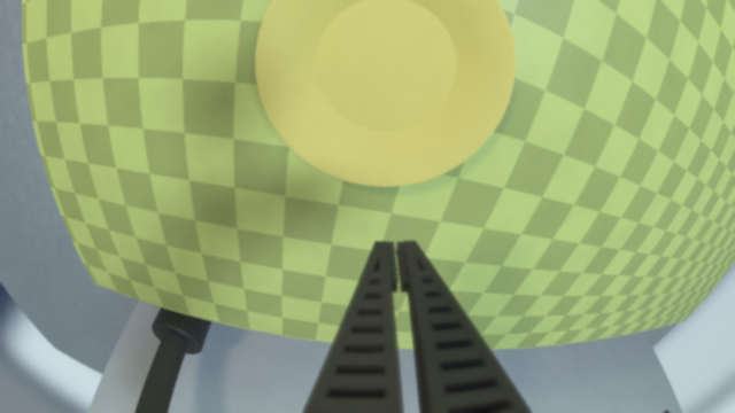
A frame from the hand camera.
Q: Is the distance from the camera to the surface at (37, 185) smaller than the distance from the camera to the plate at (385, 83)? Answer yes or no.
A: No
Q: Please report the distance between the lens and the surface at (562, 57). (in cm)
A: Around 17.9 cm
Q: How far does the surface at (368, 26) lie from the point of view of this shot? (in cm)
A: Around 17.1 cm
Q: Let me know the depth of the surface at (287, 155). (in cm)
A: Around 22.8 cm
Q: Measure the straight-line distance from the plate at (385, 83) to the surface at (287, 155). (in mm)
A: Around 93 mm
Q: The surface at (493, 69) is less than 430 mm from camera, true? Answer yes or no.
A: Yes
